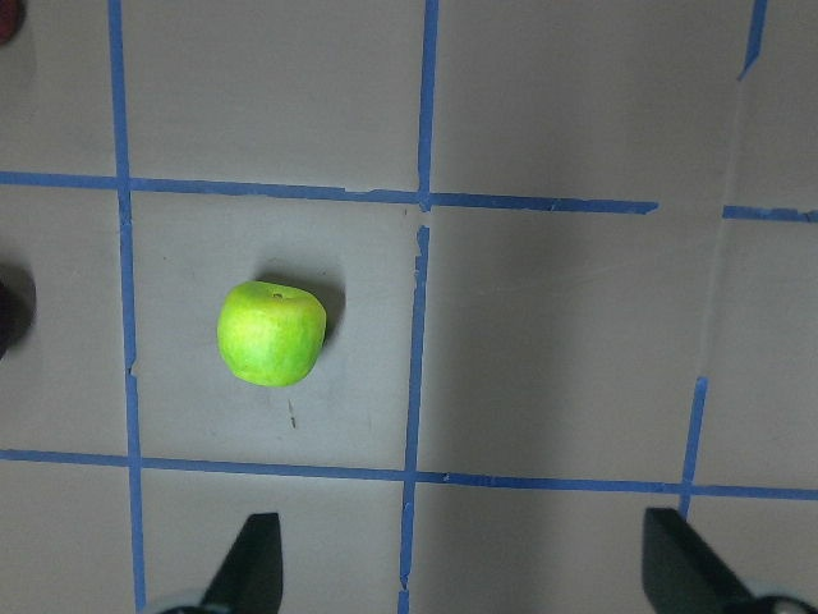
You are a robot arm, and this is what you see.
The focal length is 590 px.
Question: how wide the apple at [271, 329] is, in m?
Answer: It measures about 0.076m.

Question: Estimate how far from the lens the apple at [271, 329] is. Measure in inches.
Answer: Looks like 16.4in.

